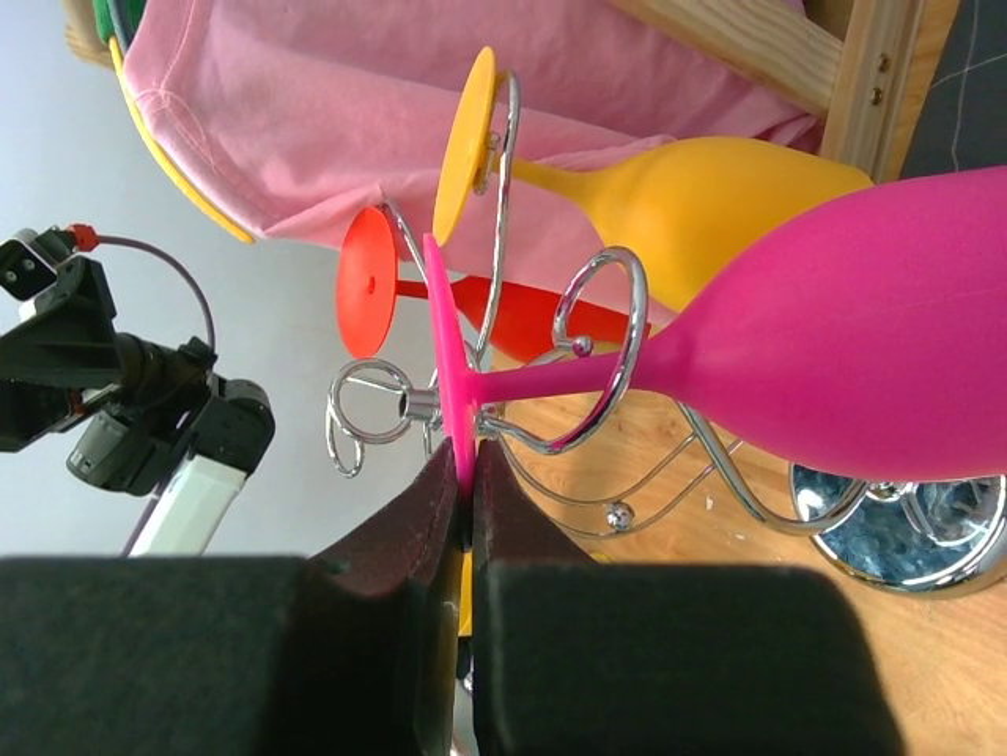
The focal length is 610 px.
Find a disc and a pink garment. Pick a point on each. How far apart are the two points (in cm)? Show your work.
Disc: at (469, 129), depth ≈ 22.9 cm
Pink garment: at (302, 114), depth ≈ 30.4 cm
Gap across the image ≈ 9.5 cm
Depth gap = 30.4 − 22.9 = 7.5 cm
Total distance = √(gap across the image² + depth gap²) = √(9.5² + 7.5²) = 12.1 cm
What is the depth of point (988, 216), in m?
0.11
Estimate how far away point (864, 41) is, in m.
0.41
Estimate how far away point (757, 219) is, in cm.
24.2
